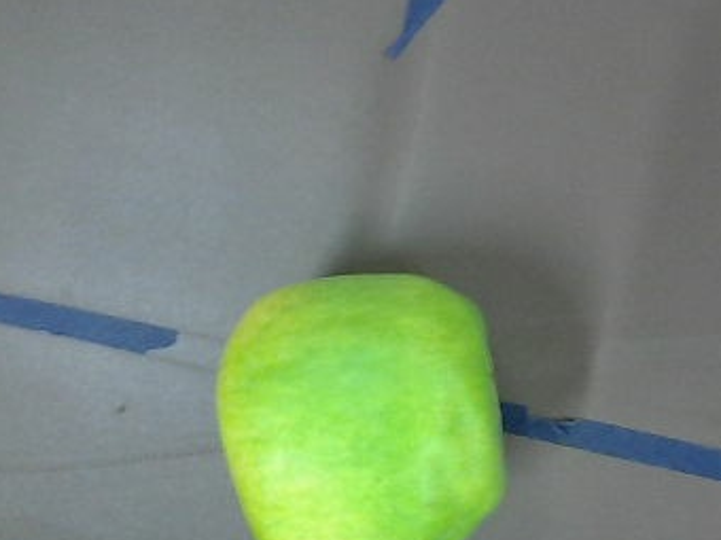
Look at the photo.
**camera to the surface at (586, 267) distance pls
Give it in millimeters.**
286 millimeters

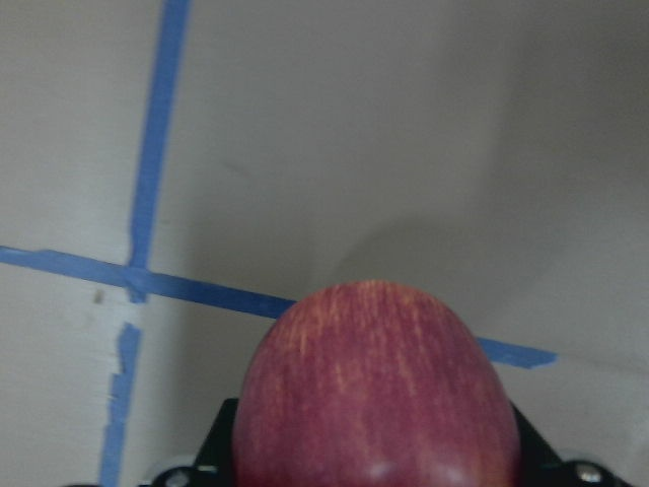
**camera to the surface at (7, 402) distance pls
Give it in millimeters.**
215 millimeters

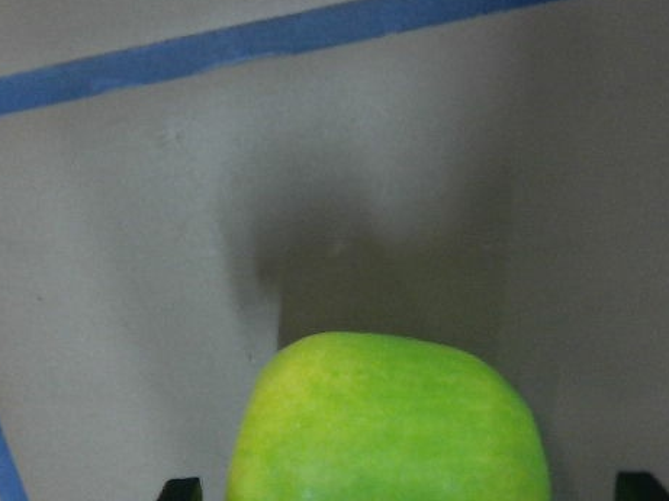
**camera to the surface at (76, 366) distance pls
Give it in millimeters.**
197 millimeters

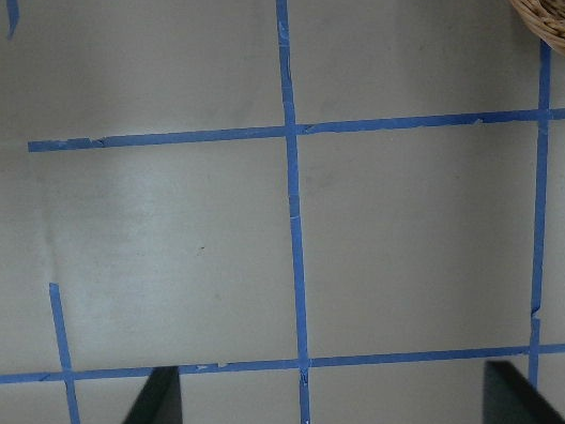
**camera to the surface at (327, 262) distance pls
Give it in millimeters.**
490 millimeters

